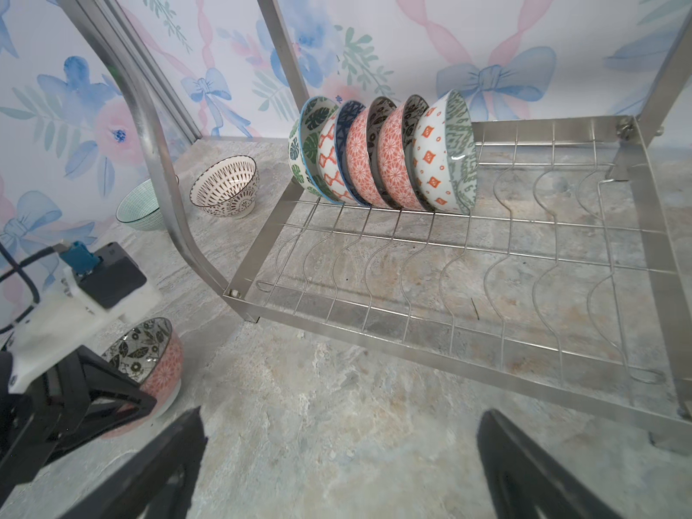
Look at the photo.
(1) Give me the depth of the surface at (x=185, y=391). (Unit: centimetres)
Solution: The surface at (x=185, y=391) sits about 32.6 cm away.
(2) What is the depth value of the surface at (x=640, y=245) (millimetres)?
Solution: The surface at (x=640, y=245) sits about 293 mm away.
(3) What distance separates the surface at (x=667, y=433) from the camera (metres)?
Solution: Close to 0.178 m.
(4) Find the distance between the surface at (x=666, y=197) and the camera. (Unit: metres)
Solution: 0.316 m.
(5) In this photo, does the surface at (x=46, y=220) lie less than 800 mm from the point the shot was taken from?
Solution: yep
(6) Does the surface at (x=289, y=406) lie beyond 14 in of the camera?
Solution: nope
